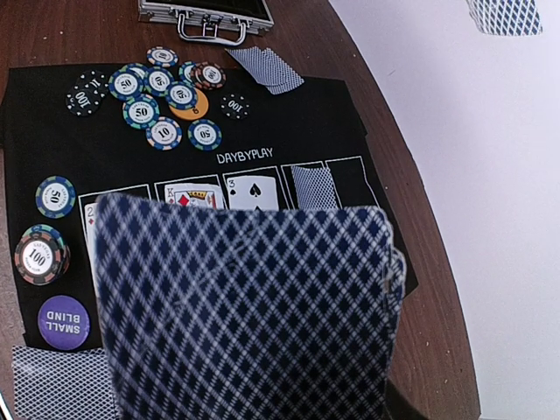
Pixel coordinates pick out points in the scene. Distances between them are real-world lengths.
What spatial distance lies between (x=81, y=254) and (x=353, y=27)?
0.691 meters

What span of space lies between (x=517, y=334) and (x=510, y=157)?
35.3 cm

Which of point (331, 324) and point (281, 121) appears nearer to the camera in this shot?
point (331, 324)

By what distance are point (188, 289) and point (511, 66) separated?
58.3 cm

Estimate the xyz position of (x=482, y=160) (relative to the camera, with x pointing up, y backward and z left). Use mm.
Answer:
(87, -457, -364)

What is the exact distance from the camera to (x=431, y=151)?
0.535 meters

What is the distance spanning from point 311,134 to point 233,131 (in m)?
0.117

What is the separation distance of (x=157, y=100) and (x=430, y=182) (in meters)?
0.511

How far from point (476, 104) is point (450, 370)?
503mm

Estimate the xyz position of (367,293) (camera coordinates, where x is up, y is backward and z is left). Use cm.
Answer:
(-1.7, -5.6, -1.7)

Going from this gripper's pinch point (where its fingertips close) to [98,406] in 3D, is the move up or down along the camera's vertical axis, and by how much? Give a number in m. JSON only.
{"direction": "down", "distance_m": 0.102}

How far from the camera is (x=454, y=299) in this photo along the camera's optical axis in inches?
20.17

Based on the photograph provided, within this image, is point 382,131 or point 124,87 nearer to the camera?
point 124,87

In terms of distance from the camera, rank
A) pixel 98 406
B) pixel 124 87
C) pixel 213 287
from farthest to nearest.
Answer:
pixel 124 87, pixel 98 406, pixel 213 287

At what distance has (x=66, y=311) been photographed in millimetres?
189

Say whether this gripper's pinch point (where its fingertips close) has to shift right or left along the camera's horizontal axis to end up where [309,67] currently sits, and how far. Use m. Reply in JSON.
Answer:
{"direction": "right", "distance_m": 0.041}

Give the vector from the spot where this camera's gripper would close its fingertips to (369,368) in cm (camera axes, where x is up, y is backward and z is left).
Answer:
(2.0, 3.6, -1.7)

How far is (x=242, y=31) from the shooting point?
37.9cm

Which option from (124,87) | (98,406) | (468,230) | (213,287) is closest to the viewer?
(213,287)

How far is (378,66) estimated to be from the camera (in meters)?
0.581

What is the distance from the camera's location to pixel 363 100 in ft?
1.721

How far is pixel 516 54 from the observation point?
1.162ft

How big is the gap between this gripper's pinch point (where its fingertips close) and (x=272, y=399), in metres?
0.044

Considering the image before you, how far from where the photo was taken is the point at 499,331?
0.465 metres

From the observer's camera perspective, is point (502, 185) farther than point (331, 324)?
Yes

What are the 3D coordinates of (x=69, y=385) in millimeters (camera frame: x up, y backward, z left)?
(-137, -158, 165)

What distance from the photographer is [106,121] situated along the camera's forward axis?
25.6 cm
